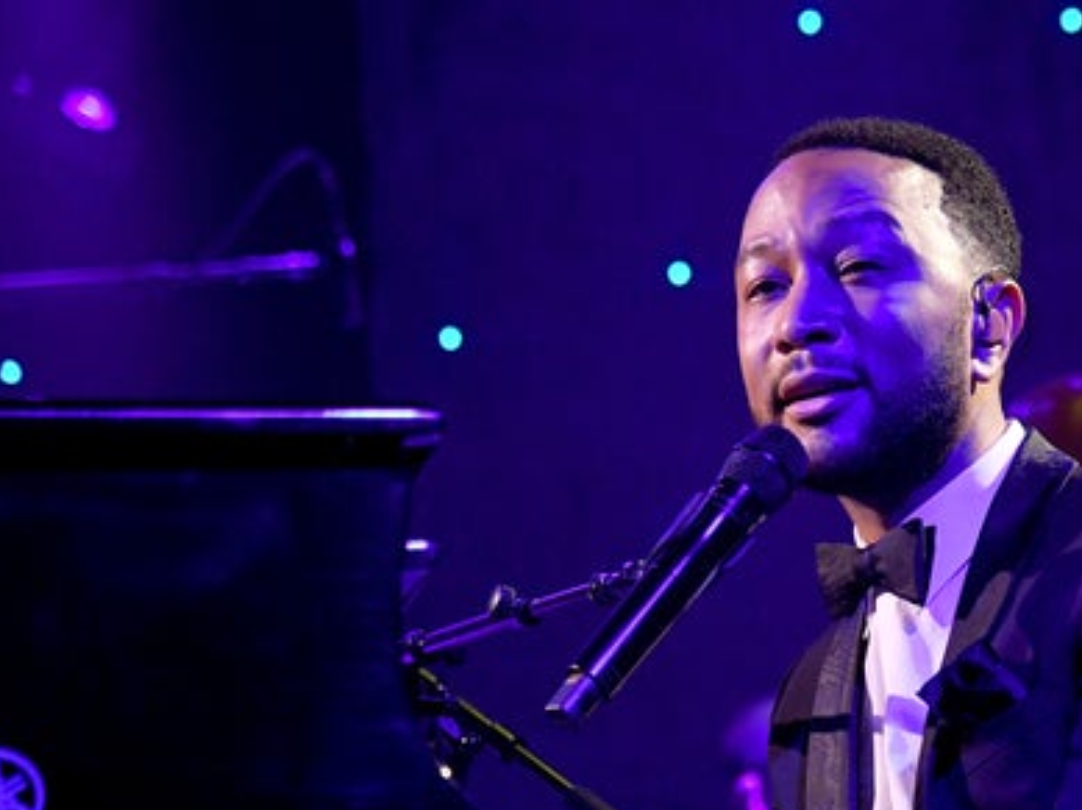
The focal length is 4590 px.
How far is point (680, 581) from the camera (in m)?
4.68
